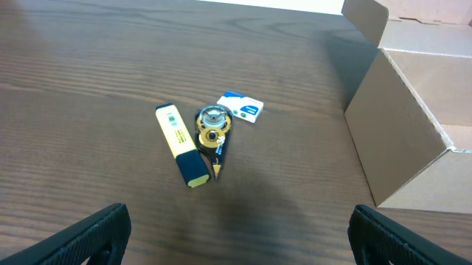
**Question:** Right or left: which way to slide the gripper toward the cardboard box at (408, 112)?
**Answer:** Right

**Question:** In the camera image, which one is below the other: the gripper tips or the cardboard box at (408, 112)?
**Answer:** The gripper tips

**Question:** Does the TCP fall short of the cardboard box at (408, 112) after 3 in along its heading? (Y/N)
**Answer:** Y

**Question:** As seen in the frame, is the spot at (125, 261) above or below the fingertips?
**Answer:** Below

